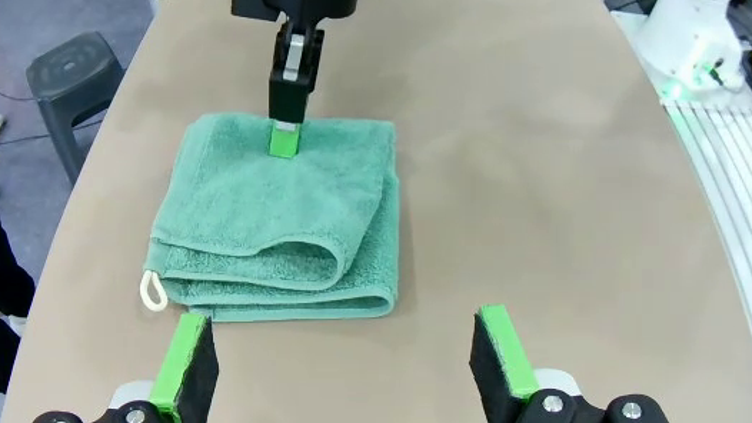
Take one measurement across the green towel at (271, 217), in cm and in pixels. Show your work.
Physical size ≈ 18.6 cm
Opposite edges: (157, 217), (398, 217)
Apparent size = 398 − 157 = 241 px
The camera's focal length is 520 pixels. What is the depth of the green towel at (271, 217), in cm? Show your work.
Depth = focal length × physical size ÷ apparent size = 520 × 18.6 ÷ 241 = 40.1 cm
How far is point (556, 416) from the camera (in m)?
0.089
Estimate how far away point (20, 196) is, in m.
1.593
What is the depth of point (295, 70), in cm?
35.2
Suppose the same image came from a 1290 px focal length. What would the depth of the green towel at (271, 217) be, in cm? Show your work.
Depth = focal length × physical size ÷ apparent size = 1290 × 18.6 ÷ 241 = 99.6 cm
